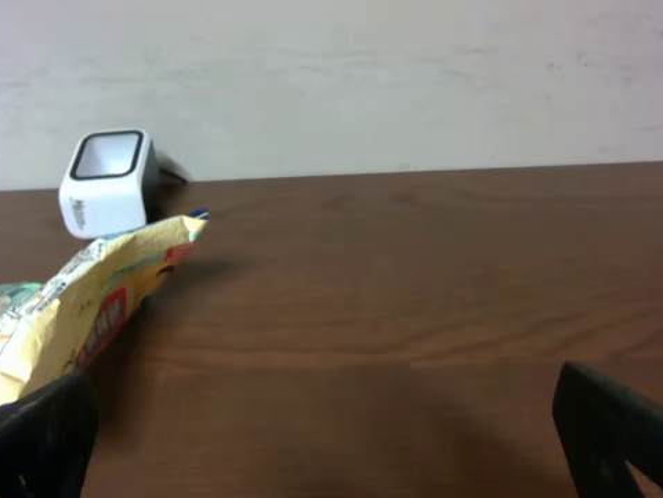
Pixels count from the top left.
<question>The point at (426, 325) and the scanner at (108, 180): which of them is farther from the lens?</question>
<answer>the scanner at (108, 180)</answer>
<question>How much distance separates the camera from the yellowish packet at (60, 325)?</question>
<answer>25.0 cm</answer>
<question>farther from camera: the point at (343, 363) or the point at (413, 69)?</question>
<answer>the point at (413, 69)</answer>
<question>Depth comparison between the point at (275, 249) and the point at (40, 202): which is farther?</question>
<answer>the point at (40, 202)</answer>
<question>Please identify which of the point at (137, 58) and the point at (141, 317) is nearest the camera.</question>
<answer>the point at (141, 317)</answer>
